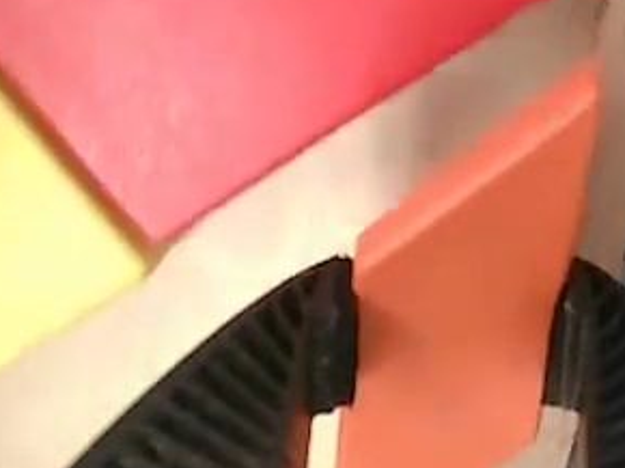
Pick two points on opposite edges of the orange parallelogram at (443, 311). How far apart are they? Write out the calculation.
Real size ≈ 2.3 cm
Opposite edges: (355, 294), (549, 333)
Size in pixels = sqrt((549 - 355)^2 + (333 - 294)^2) = 198 px
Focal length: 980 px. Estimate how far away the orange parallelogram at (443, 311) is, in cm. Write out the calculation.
Distance = focal length * real size / size in pixels = 980 * 2.3 / 198 = 11.4 cm
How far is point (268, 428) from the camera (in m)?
0.094
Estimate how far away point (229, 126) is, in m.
0.123
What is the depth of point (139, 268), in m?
0.128
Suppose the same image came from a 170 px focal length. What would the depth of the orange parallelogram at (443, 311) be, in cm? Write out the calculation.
Distance = focal length * real size / size in pixels = 170 * 2.3 / 198 = 2.0 cm
